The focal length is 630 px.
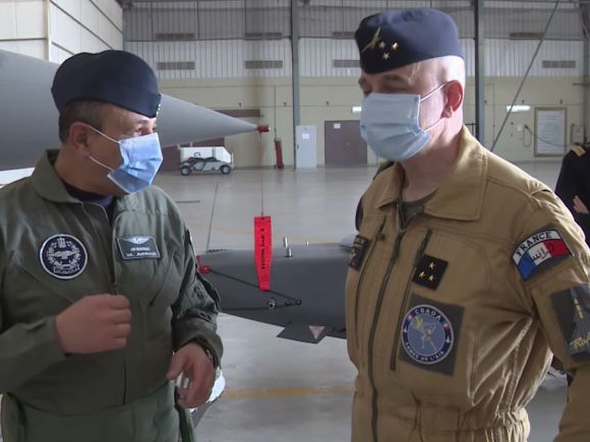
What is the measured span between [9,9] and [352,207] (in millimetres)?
7478

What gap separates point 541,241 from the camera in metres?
1.20

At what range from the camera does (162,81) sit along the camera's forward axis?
27038 mm

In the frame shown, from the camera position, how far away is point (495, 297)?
49.0 inches

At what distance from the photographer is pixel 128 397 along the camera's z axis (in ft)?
5.00

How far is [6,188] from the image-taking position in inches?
59.0

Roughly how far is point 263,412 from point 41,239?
9.32 feet

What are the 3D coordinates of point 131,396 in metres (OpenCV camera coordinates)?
(-0.39, 0.43, 1.53)

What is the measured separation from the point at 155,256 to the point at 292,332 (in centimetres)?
281

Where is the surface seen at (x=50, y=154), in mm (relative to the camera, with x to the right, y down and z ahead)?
(-623, -168, 1599)

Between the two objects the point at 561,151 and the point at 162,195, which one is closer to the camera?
the point at 162,195

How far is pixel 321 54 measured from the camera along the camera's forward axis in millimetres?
27995

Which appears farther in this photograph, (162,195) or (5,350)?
(162,195)

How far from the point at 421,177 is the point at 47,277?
2.89 ft

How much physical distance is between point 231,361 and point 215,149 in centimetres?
2008

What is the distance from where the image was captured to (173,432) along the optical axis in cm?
167

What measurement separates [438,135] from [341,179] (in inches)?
754

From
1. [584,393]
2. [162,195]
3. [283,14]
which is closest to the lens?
[584,393]

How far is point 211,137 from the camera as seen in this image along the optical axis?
140 inches

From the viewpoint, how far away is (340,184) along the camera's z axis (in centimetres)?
1853

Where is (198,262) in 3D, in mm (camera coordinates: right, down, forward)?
(-754, 327, 4962)

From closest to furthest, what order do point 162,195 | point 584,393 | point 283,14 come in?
point 584,393 → point 162,195 → point 283,14

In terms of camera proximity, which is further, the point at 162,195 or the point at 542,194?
the point at 162,195
